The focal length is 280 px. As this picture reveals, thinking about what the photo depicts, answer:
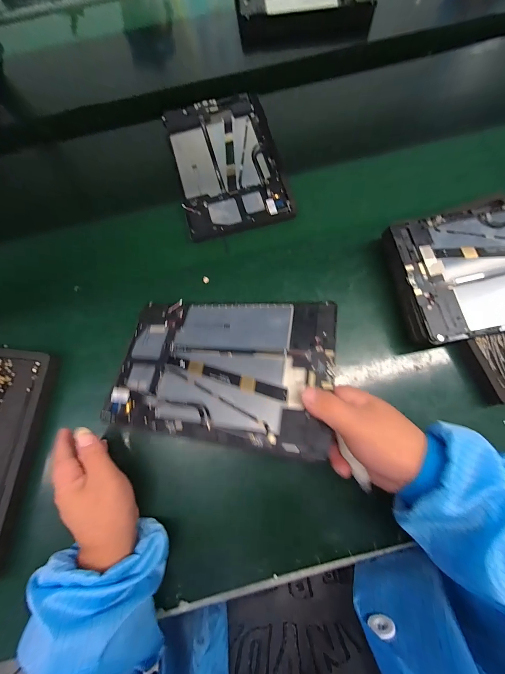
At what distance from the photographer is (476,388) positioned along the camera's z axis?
329 millimetres

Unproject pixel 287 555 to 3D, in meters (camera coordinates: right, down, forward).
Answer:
(0.037, 0.234, 0.295)

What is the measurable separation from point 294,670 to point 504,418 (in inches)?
13.06

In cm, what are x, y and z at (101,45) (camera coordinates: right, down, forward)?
(-40.0, -77.1, 72.9)

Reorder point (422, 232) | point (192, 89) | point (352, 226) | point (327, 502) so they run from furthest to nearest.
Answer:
point (192, 89) → point (352, 226) → point (422, 232) → point (327, 502)

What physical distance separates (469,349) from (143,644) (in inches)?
17.69

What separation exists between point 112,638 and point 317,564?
0.644 feet

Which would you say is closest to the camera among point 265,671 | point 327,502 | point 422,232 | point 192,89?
point 265,671

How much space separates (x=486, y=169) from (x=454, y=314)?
0.27 metres

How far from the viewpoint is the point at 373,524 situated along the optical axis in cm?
30.0

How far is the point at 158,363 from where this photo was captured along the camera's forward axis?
31.5 centimetres

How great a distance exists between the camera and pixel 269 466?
325 mm

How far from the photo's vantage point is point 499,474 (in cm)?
18.5

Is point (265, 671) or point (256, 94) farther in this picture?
point (256, 94)

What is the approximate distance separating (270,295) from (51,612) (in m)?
0.36

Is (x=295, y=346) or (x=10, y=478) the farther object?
(x=10, y=478)

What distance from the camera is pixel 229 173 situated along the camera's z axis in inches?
16.53

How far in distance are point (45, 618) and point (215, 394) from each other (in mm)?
211

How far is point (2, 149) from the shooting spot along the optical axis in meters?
0.51

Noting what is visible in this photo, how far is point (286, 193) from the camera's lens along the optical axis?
1.327ft

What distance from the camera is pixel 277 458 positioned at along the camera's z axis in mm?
324

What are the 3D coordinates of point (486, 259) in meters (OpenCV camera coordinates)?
(0.277, -0.091, 0.325)

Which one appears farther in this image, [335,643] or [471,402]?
[471,402]
